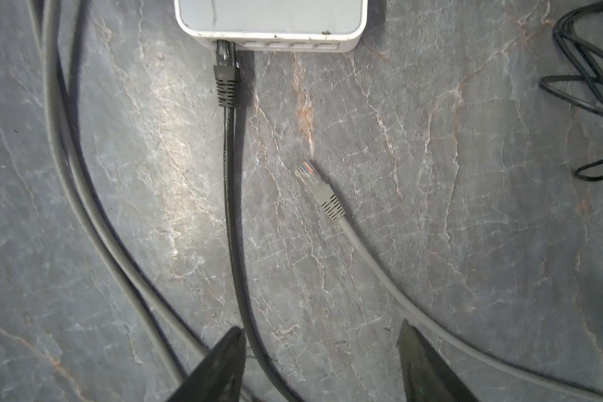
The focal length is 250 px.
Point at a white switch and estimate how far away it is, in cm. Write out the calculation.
Position in the image: (269, 13)
Edge pixels: (175, 15), (367, 15)
Size in the image = 367 - 175 = 192 px
Real size ≈ 10.4 cm
Depth = focal length * real size / size in the image = 250 * 10.4 / 192 = 13.5 cm
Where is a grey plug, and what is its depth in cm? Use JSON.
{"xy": [318, 192], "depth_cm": 17.1}
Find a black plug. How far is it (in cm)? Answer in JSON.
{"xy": [226, 85], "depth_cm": 15.2}
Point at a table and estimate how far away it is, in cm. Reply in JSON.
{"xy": [465, 252], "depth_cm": 19.1}
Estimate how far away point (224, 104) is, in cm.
15.6
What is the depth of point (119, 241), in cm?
18.4
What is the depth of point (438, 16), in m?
0.16
